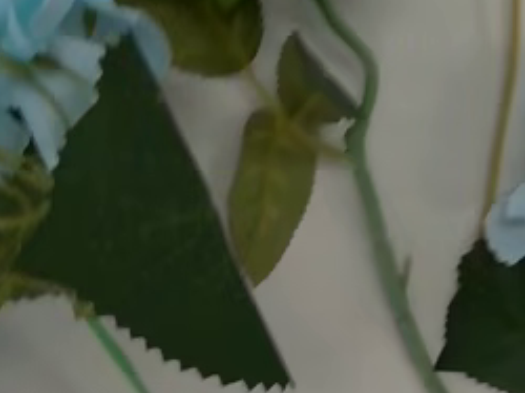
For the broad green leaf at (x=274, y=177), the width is 1.0 inches.
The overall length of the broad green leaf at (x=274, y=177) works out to 2.2 inches.
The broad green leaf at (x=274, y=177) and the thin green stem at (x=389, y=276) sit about 2.4 inches from each other.
